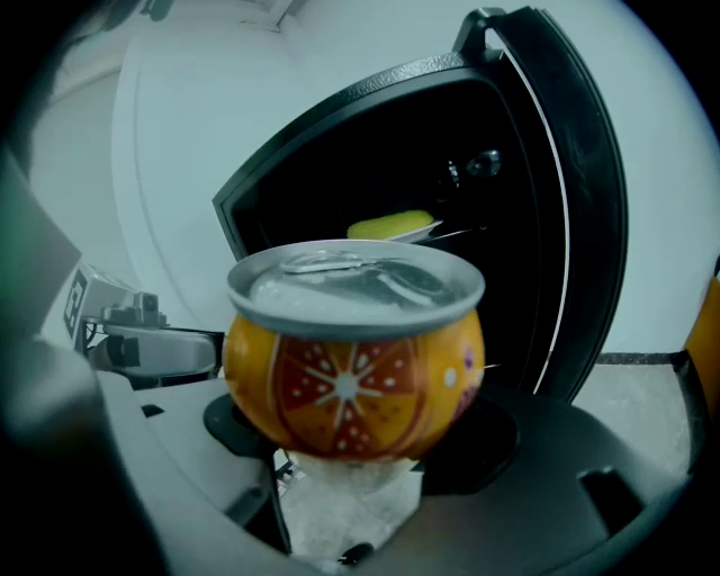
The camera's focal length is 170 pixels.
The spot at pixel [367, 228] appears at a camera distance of 290 millimeters.
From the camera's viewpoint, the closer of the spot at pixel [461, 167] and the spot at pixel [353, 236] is the spot at pixel [461, 167].
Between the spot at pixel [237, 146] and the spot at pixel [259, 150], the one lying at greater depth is the spot at pixel [237, 146].
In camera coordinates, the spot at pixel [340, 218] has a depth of 309 millimeters.
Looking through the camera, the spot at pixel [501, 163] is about 112 millimeters away.
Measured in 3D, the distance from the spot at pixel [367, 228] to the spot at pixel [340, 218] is 60 millimeters.
